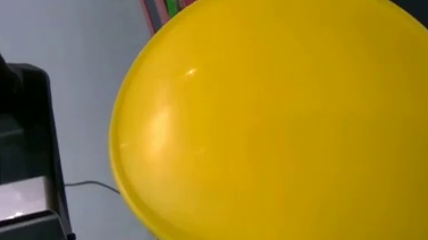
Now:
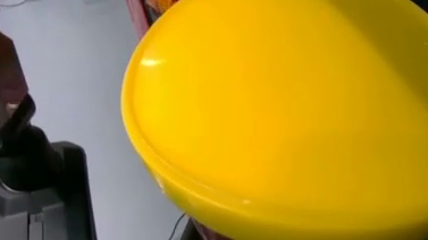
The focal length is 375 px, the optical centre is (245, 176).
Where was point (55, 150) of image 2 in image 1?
[12, 71]
